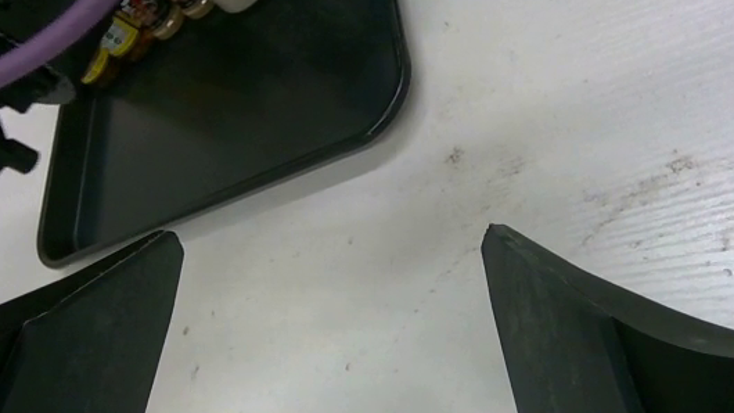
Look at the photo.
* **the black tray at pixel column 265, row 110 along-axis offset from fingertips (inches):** 7.3
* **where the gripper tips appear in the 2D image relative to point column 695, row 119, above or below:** below
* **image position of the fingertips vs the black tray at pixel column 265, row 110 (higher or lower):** lower
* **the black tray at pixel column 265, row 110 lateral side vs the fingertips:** left
